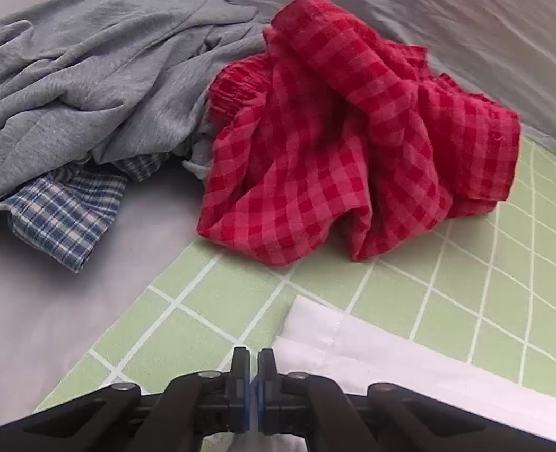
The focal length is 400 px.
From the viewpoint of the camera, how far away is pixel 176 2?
258 millimetres

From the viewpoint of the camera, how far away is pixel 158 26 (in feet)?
0.76

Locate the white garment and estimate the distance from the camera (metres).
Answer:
[440, 387], 0.175 metres

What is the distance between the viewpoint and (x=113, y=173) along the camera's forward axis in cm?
24.5

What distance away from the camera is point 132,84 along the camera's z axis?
21.4 cm

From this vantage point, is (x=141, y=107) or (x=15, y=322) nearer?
(x=15, y=322)

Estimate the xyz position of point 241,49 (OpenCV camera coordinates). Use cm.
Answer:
(-2.4, -12.4, 25.8)

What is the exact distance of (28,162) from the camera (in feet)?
0.59

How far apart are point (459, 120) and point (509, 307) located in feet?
0.41

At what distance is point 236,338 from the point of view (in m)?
0.19

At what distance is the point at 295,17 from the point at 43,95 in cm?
14.5

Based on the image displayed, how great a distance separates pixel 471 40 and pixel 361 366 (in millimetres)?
408

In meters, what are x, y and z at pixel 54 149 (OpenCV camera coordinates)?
(-0.118, -0.044, 0.187)

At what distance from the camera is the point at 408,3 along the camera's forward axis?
1.334ft

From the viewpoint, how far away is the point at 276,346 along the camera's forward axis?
0.593ft

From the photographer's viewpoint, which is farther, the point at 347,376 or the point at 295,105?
the point at 295,105

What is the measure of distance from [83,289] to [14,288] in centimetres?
4.4

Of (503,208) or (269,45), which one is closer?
(269,45)
